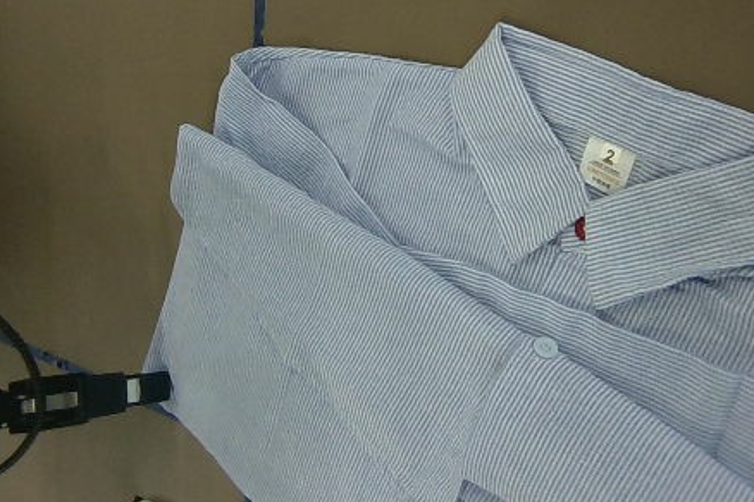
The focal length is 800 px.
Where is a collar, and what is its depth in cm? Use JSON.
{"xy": [722, 195], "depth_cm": 36.0}
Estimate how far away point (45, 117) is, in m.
0.688
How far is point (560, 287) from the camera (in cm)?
41.0
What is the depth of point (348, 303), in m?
0.478
